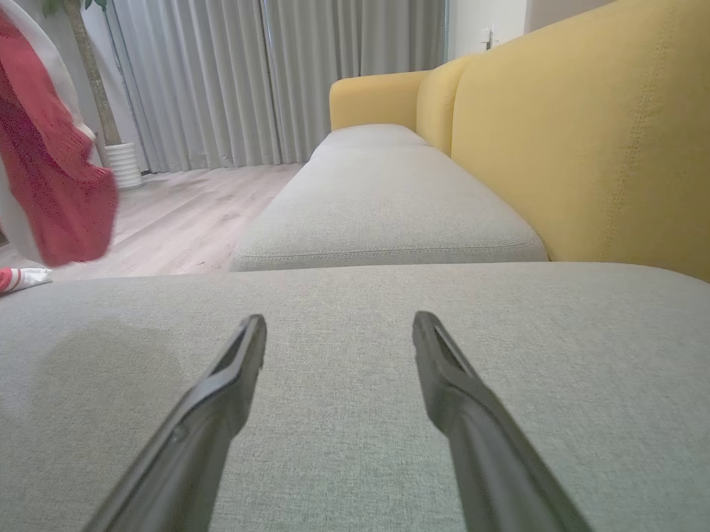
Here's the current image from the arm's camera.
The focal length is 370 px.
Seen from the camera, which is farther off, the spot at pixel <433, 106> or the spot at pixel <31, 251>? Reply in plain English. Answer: Between the spot at pixel <433, 106> and the spot at pixel <31, 251>, the more distant from the lens is the spot at pixel <433, 106>.
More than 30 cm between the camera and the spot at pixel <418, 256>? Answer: yes
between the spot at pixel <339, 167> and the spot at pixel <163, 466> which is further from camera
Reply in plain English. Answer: Of the spot at pixel <339, 167> and the spot at pixel <163, 466>, the more remote from the camera is the spot at pixel <339, 167>.
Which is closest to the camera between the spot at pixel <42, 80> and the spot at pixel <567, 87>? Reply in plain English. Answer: The nearer to the camera, of the spot at pixel <42, 80> and the spot at pixel <567, 87>, is the spot at pixel <42, 80>.
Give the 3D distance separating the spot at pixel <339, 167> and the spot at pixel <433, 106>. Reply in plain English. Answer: Between the spot at pixel <339, 167> and the spot at pixel <433, 106>, the distance is 96.7 cm.
